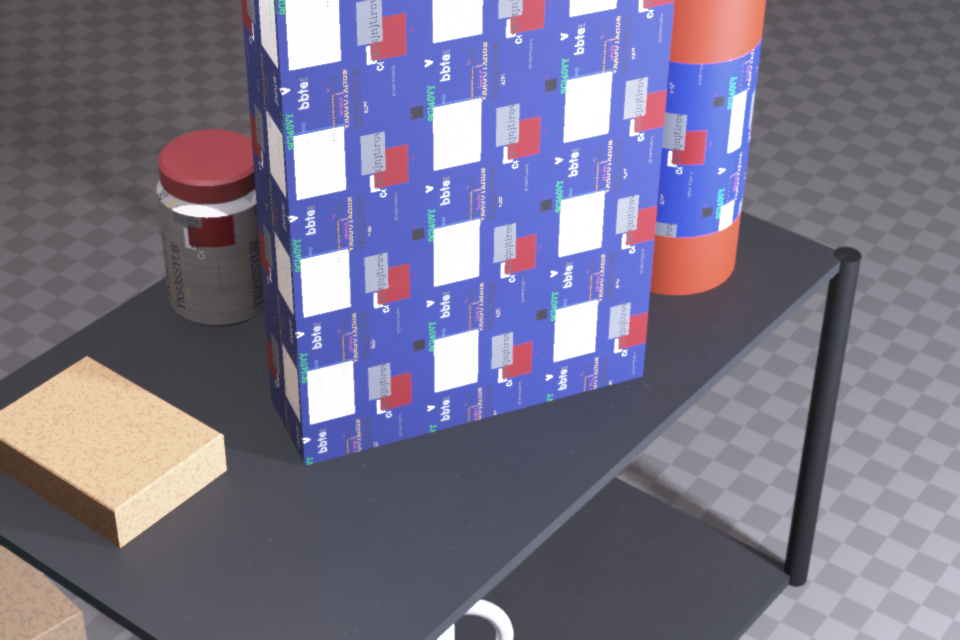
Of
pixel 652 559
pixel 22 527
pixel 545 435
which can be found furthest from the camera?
pixel 652 559

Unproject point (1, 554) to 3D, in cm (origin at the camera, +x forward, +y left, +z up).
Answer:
(117.5, 30.9, -15.2)

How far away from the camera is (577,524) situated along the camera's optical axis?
1.267 metres

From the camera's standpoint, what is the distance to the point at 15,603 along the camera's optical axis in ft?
3.742

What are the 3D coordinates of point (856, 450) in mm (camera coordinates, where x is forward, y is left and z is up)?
(1345, -278, -97)

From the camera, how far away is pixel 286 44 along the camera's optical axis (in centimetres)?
77.7

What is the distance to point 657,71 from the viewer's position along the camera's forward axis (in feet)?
2.840

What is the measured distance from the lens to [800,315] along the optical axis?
1.477 metres

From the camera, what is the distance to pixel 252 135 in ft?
2.823

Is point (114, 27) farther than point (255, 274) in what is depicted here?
Yes

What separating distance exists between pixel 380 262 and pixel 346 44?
0.394 ft

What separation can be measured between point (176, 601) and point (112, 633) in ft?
1.205

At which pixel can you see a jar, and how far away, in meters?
[210, 227], 0.966 meters

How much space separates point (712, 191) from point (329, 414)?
254mm

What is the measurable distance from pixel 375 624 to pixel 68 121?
98.8cm

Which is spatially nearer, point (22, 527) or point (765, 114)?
point (22, 527)

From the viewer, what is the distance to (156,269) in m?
1.517

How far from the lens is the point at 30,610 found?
113.6 centimetres
